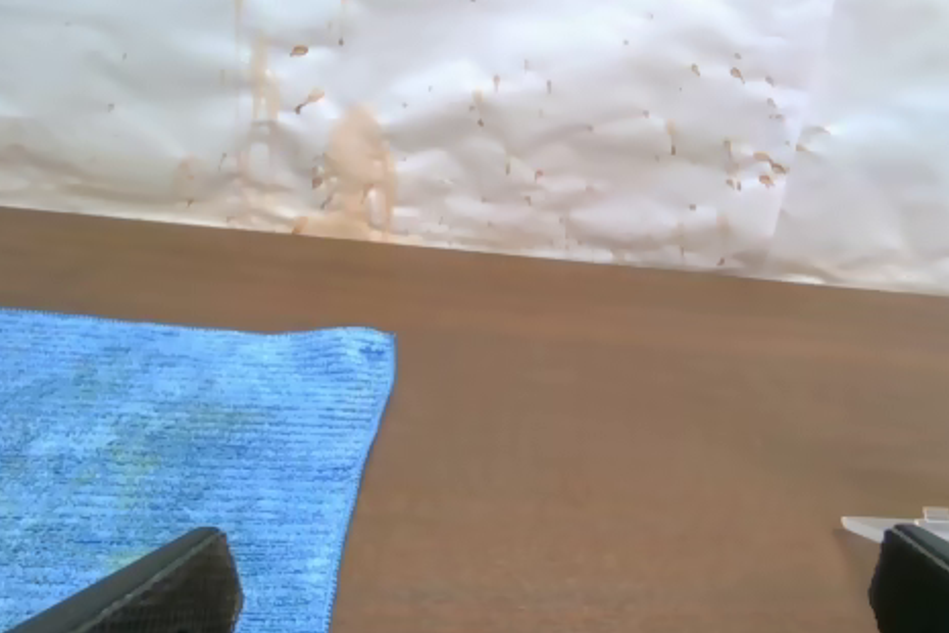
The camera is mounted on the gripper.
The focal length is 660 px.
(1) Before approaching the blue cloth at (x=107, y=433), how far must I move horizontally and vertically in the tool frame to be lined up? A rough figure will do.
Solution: left by 10 inches; down by 5 inches
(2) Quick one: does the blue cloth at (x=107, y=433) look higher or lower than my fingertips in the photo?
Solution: higher
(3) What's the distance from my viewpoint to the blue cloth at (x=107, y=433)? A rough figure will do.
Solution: around 14 inches
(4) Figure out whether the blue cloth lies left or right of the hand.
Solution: left
